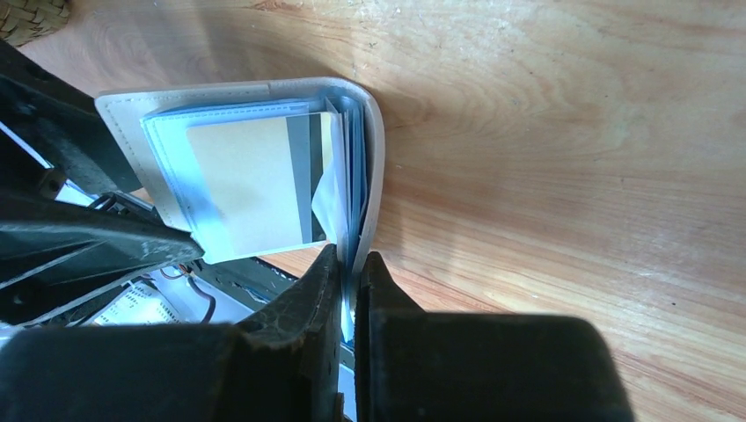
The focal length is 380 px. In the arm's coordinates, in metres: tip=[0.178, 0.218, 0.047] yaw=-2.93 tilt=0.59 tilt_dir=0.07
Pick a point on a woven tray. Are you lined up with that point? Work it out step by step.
Woven tray: pixel (22, 19)
Going straight down, the gripper lands at: (399, 202)
Gap right in the picture ≈ -0.227 m
Gap up in the picture ≈ 0.047 m
Picture right, in the arm's axes = (cos(yaw), sin(yaw)) = (cos(-2.93), sin(-2.93)) = (-0.978, -0.210)
Picture up, in the arm's axes = (-sin(yaw), cos(yaw)) = (0.210, -0.978)
Move = gap right * picture right + gap up * picture up = -0.227 * (-0.978, -0.210) + 0.047 * (0.210, -0.978) = (0.232, 0.002) m
New position = tip + move = (0.178, 0.218) + (0.232, 0.002) = (0.410, 0.220) m
Distance to move = sqrt(0.232^2 + 0.002^2) = 0.232 m
Lined up (within 0.02 m)? 0.232 >= 0.02, so no
